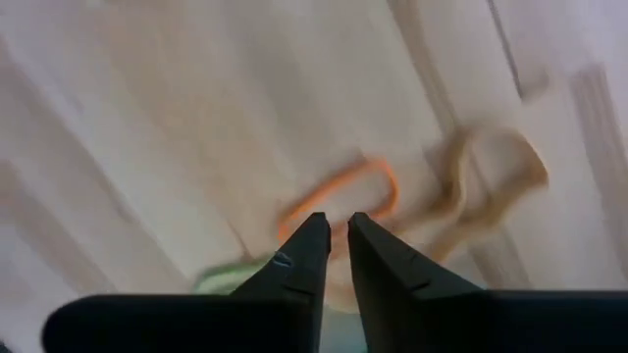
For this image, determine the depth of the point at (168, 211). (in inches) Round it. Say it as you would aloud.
Seven inches
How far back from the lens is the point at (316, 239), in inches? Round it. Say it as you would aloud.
Three inches
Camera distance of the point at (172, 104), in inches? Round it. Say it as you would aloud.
Seven inches
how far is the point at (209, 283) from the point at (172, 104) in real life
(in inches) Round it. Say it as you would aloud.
Four inches
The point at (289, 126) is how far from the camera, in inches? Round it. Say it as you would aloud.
Seven inches
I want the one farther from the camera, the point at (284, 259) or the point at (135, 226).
The point at (135, 226)
